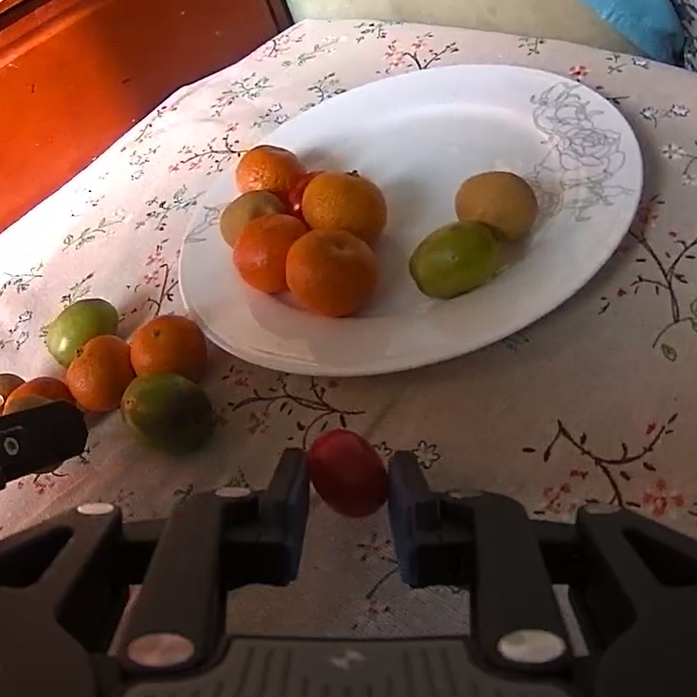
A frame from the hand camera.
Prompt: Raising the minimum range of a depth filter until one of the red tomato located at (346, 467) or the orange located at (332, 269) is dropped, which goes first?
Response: the red tomato

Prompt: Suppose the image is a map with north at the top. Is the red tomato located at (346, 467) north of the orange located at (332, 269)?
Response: no

